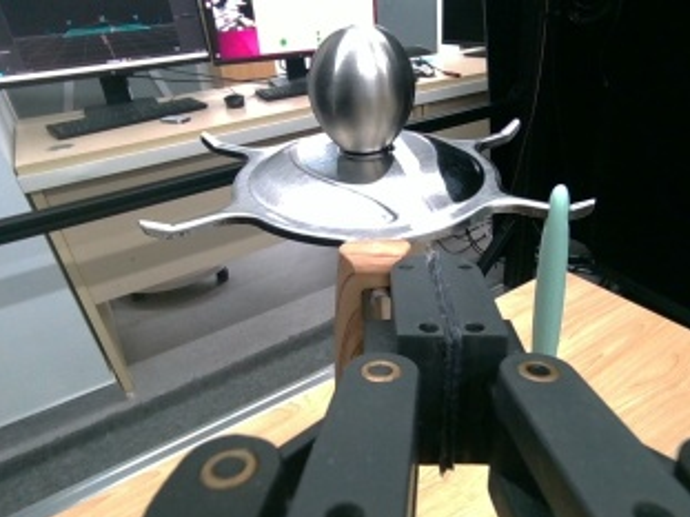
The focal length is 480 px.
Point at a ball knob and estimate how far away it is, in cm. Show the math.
Position in the image: (360, 87)
Endpoints: (309, 89), (413, 89)
Span in pixels = 413 - 309 = 104 px
True span: about 3.0 cm
Distance from the camera = focal length * true span / span in pixels = 480 * 3.0 / 104 = 13.8 cm
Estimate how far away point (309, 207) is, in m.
0.136
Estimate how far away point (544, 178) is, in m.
1.617
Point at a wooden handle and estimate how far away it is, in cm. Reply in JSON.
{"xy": [369, 258], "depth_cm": 10.3}
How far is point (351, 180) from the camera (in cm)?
14.1
